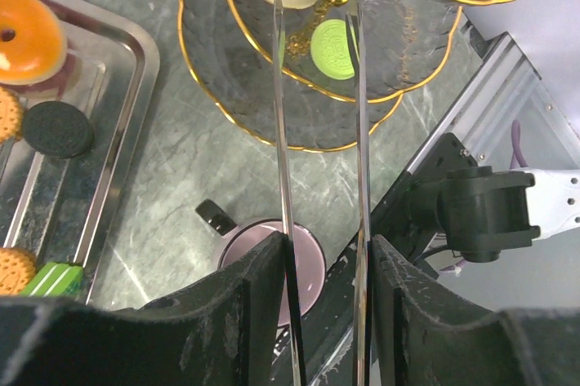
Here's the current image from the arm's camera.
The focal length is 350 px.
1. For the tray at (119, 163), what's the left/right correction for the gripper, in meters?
0.194 meters to the left
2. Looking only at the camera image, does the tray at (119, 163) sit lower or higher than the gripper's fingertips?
higher
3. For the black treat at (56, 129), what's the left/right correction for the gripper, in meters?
0.228 meters to the left
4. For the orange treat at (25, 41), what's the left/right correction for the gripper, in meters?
0.234 meters to the left
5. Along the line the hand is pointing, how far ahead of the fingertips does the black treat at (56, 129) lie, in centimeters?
14.0 centimeters
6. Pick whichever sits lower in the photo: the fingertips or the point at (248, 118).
the fingertips
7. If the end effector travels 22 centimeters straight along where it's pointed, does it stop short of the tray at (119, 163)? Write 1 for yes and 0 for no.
0
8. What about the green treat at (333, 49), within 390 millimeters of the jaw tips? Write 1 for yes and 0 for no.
1
